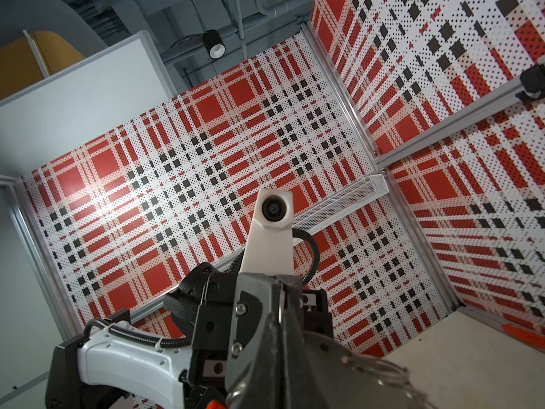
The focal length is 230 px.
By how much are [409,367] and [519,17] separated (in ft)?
2.180

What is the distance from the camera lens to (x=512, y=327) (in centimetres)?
52.2

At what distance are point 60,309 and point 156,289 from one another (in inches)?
10.42

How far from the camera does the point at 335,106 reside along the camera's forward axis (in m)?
0.751

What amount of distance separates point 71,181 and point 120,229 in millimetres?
215

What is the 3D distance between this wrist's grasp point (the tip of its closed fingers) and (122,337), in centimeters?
32.6

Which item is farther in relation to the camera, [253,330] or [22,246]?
[22,246]

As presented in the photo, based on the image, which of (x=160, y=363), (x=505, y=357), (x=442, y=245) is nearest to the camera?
(x=160, y=363)

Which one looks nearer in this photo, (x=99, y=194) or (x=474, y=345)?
(x=474, y=345)

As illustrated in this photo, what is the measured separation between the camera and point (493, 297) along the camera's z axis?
22.12 inches

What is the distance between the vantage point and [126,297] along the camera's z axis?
0.717 meters

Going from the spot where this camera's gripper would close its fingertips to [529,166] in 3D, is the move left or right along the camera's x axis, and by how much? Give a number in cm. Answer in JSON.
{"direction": "right", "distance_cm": 41.6}

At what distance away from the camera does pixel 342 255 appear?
0.721 metres

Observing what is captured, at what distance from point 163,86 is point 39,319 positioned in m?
0.782

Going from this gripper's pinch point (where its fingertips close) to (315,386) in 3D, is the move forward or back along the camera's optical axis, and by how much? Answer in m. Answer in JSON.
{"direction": "back", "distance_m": 0.035}

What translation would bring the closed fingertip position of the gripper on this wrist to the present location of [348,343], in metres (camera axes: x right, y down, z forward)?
(0.232, 0.348, 0.606)

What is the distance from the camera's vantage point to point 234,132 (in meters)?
0.747

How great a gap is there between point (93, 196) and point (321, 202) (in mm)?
713

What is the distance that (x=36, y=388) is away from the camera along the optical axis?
72.4 centimetres

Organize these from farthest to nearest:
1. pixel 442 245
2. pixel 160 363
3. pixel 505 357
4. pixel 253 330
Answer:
pixel 442 245
pixel 505 357
pixel 160 363
pixel 253 330

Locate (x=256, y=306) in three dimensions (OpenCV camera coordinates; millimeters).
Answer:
(-10, 62, 151)

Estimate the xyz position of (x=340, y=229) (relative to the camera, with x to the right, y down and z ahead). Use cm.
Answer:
(22.0, 7.5, 72.7)

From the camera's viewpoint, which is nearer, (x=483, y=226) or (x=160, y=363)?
(x=160, y=363)

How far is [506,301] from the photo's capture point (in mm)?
530

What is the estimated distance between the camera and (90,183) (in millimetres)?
738

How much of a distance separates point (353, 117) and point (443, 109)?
0.305m

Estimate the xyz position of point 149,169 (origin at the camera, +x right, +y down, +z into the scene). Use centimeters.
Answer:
(-39.2, -10.5, 74.1)
